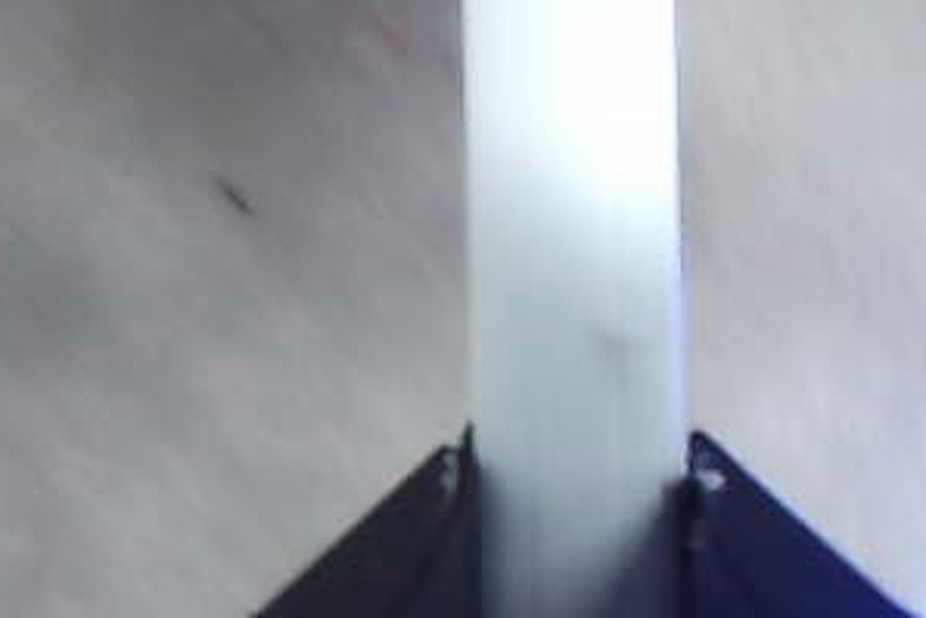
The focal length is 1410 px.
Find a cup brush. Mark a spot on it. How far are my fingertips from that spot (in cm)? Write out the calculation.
Where the fingertips would meet: pixel (590, 536), depth ≈ 12.3 cm
Cup brush: pixel (563, 72), depth ≈ 11.6 cm
Forward = object depth - fingertip depth = 11.6 - 12.3 = -0.7 cm
Right of the fingertips ≈ -0.2 cm
Down from the fingertips ≈ -4.0 cm
Straight-line distance = sqrt(forward^2 + right^2 + down^2) = sqrt((-0.7)^2 + (-0.2)^2 + (-4.0)^2) = 4.1 cm
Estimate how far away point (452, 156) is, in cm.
26.6
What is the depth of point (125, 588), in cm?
26.3
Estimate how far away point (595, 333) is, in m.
0.116
